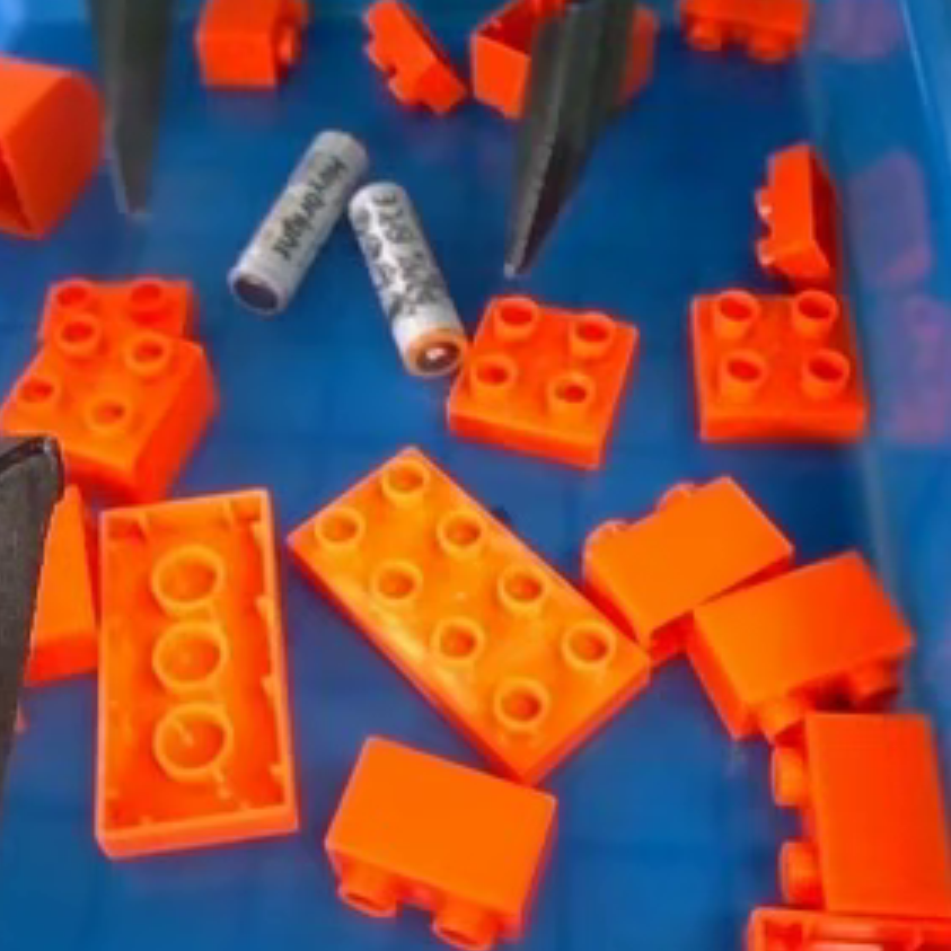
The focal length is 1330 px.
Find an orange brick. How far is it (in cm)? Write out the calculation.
Location: (197, 773)
Edge pixels: (99, 682), (281, 666)
Size in pixels = √((281 − 99)² + (682 − 666)²) = 183 px
Actual size ≈ 2.9 cm
Distance = focal length × actual size ÷ size in pixels = 1330 × 2.9 ÷ 183 = 21.1 cm
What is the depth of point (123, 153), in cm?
24.8
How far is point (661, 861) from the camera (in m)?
0.20
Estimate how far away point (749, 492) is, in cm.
23.2
